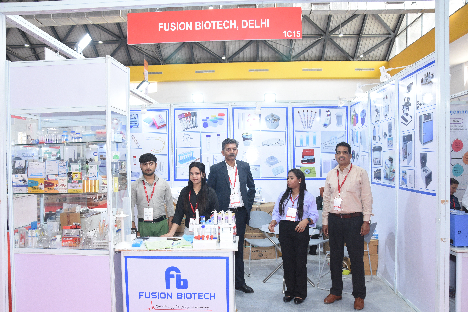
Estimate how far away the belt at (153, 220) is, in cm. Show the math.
Opposite edges: (137, 221), (166, 218)
Real size ≈ 31.4 cm
Size in the image = √((166 - 137)² + (221 - 218)²) = 29 px
Focal length ≈ 350 px
Distance from the camera = focal length · real size / size in the image = 350 · 31.4 / 29 = 379.0 cm
